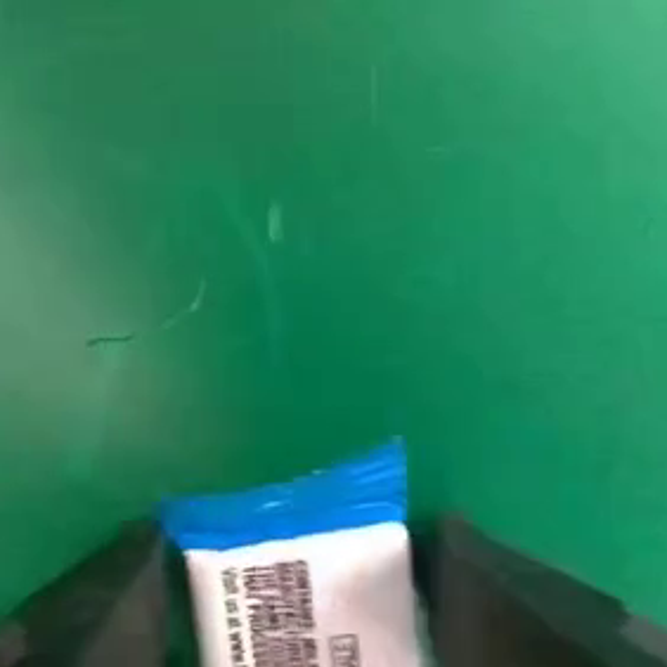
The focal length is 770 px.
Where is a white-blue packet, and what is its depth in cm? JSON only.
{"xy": [311, 630], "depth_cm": 10.2}
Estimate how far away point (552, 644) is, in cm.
6.9
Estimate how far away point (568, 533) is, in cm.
10.9
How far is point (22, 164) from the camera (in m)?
0.106
